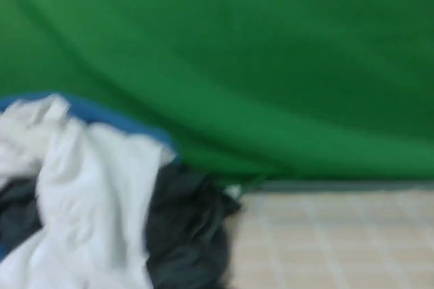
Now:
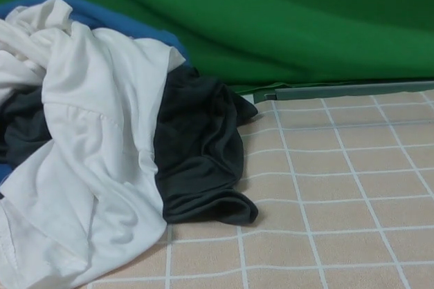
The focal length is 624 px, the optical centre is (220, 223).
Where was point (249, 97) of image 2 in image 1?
[234, 190]
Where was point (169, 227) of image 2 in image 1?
out of view
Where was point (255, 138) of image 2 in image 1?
[240, 231]
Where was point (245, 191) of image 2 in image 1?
[230, 281]
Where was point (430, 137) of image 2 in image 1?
[406, 236]
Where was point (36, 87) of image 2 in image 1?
[31, 178]
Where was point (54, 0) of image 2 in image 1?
[53, 97]
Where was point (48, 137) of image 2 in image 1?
[41, 226]
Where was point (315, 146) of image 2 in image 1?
[298, 240]
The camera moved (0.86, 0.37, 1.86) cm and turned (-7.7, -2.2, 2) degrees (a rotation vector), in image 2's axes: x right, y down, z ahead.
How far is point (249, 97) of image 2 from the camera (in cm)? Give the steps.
In image 1: (234, 190)
Lens distortion: small
Corrected for the turn = (234, 190) rotated by (7.7, 2.2, -2) degrees = (256, 104)
Disparity in x = 256 - 249 = 7 px, too small to triangulate
Estimated depth ~ 61.8 cm
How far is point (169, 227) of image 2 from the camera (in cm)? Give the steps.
In image 1: out of view, so can't triangulate
Estimated depth ~ 42.8 cm
